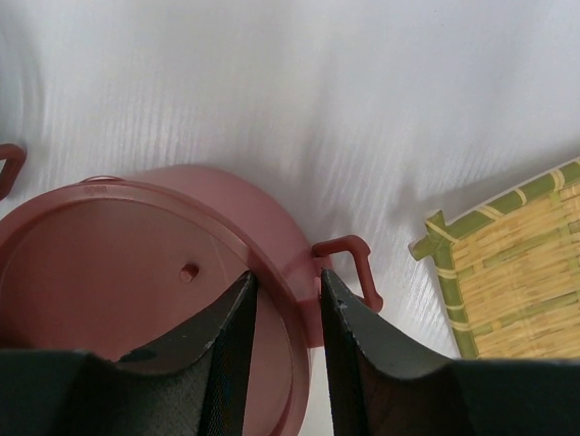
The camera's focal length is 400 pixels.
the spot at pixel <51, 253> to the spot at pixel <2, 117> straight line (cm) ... 11.1
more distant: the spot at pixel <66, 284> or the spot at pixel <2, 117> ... spot at pixel <2, 117>
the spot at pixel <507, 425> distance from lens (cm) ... 3.1
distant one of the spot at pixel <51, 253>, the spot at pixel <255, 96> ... spot at pixel <255, 96>
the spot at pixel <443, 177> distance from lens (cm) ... 19.1
